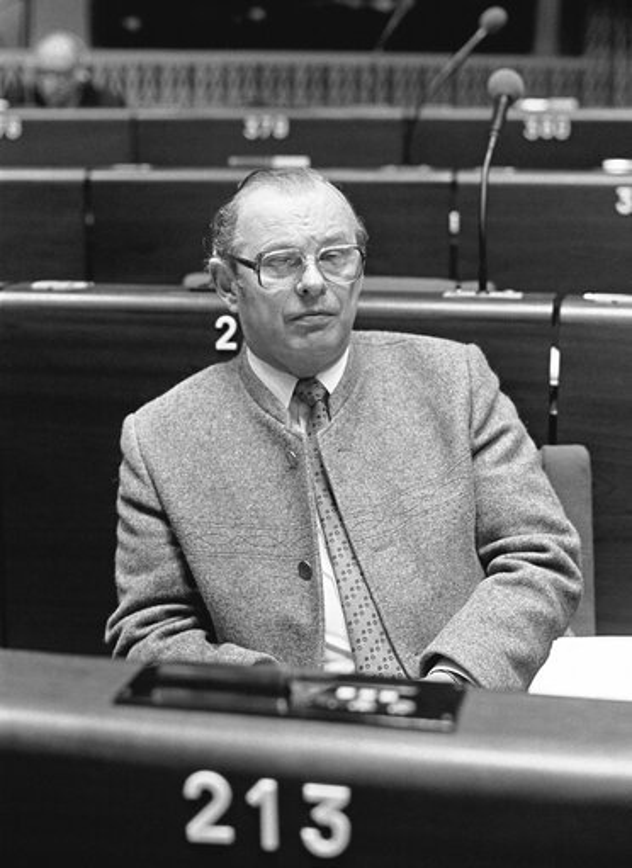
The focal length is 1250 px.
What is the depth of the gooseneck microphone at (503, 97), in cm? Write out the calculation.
Opposite edges: (503, 67), (486, 291)
Physical span across the line of sight ≈ 39.7 cm
Span in the image = √((503 - 486)² + (291 - 67)²) = 225 px
Depth = focal length · physical span / span in the image = 1250 · 39.7 / 225 = 220.6 cm
